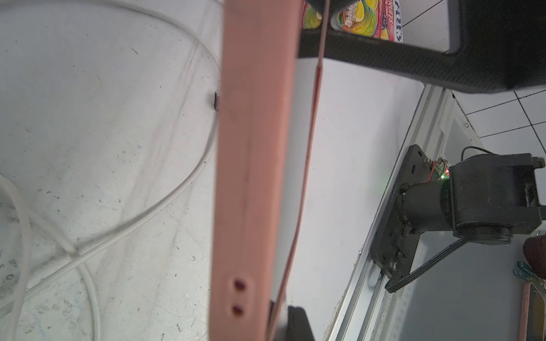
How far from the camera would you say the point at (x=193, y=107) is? 250 mm
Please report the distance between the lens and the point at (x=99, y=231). 196 mm
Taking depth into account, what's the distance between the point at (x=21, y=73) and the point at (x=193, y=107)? 120 mm
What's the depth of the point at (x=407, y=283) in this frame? 342 mm
